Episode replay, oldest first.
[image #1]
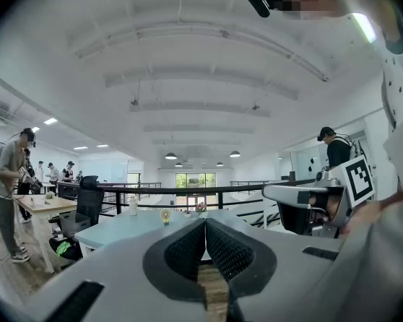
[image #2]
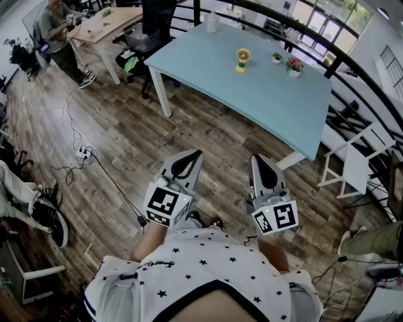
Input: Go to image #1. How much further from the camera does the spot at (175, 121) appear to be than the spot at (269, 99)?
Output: About 1.52m
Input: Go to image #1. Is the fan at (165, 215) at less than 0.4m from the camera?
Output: No
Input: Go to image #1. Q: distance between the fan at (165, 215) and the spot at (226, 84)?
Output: About 3.25m
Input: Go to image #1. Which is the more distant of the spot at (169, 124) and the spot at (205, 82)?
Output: The spot at (169, 124)
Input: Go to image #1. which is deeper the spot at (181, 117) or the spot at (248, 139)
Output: The spot at (248, 139)
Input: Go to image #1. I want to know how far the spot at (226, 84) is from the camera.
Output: About 2.61m
